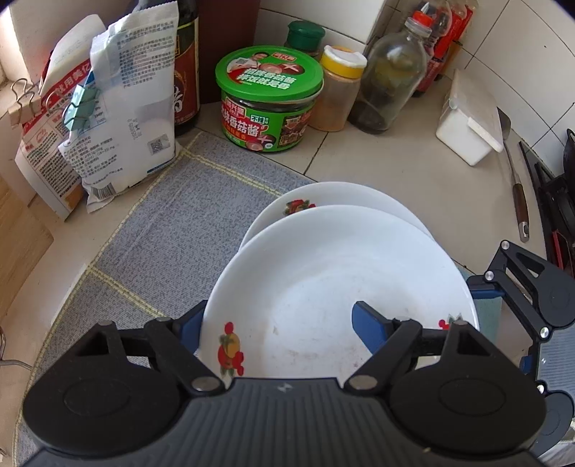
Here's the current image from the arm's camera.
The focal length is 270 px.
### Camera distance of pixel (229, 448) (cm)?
About 4.0cm.

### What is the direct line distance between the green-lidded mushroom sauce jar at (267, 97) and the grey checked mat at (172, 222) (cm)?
About 13.5cm.

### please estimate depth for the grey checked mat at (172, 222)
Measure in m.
About 0.220m.

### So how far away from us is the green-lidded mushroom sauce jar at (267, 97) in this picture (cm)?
About 19.8cm.

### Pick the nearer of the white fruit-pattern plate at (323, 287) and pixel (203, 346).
Pixel (203, 346).

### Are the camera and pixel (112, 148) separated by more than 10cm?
Yes.

